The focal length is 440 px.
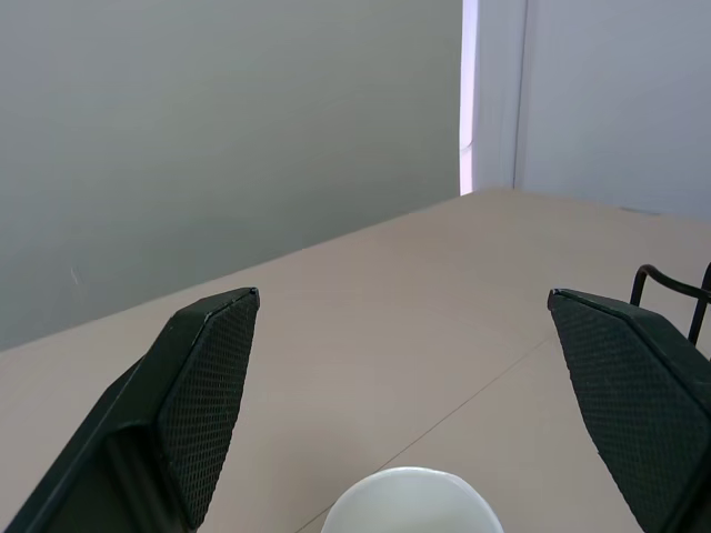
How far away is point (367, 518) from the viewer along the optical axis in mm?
201

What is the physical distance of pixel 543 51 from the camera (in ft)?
3.182

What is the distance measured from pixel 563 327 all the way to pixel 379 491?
0.472 ft

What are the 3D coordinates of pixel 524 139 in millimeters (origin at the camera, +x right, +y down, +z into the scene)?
(414, -318, 1067)

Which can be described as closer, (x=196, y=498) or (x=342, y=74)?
(x=196, y=498)

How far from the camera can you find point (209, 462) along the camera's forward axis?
0.241ft

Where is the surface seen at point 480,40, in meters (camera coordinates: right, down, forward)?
(0.291, -0.535, 1.015)

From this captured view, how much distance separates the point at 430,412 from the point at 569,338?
282 millimetres

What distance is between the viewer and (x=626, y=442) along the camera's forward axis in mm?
74

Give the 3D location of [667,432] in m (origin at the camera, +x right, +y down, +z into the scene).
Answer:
(0.046, 0.025, 0.064)

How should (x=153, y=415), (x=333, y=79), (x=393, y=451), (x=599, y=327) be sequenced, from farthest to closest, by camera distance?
(x=333, y=79) → (x=393, y=451) → (x=599, y=327) → (x=153, y=415)

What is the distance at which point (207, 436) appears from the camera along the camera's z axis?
7.2 cm

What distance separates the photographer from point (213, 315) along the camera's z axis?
3.08 inches

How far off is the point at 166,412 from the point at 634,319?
76 millimetres

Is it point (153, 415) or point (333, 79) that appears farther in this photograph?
point (333, 79)

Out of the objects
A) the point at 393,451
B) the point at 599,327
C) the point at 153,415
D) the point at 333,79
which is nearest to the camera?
the point at 153,415

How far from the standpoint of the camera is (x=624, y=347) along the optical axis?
0.074 metres

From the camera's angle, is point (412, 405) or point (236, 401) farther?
point (412, 405)

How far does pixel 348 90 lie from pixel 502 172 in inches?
18.87

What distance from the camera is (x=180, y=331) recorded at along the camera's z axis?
0.238 ft

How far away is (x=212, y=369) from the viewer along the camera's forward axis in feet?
0.245

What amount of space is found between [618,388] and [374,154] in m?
0.885

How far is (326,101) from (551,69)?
1.736ft
